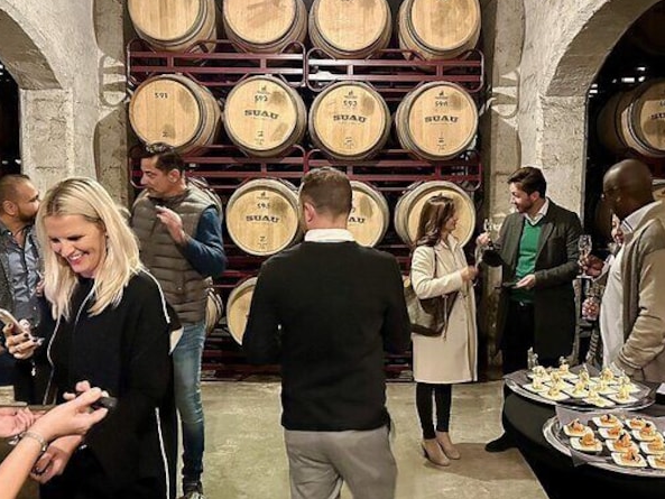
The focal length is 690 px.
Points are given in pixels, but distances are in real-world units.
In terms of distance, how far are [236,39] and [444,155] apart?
1.88 meters

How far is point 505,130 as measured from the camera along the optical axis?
5906 mm

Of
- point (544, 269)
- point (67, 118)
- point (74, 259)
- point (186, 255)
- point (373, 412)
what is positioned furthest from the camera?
point (67, 118)

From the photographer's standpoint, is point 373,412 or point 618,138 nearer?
point 373,412

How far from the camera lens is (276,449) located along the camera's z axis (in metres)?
4.28

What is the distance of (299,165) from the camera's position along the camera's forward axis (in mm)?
6409

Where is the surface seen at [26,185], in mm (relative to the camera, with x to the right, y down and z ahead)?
(-1526, -319, 3421)

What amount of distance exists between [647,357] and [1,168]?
17.7ft

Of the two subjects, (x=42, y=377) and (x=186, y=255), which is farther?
(x=186, y=255)

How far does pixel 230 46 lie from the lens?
6.45m

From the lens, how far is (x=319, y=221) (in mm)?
2314

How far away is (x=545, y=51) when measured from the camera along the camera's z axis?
5.17 m

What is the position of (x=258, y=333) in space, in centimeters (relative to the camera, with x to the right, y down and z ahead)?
(-25, 28, 233)

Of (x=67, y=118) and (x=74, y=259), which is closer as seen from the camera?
(x=74, y=259)

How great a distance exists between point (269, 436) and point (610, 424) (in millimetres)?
2659

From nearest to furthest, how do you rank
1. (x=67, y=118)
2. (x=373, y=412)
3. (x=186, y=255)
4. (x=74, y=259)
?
(x=74, y=259)
(x=373, y=412)
(x=186, y=255)
(x=67, y=118)

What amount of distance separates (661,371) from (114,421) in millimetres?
2261

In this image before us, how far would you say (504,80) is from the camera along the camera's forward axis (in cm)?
588

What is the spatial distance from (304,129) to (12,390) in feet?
11.6

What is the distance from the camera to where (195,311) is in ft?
11.8

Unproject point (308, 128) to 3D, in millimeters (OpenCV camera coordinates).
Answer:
(-185, -951, 5406)

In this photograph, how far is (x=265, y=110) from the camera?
17.4 feet

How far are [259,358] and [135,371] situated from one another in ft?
1.76
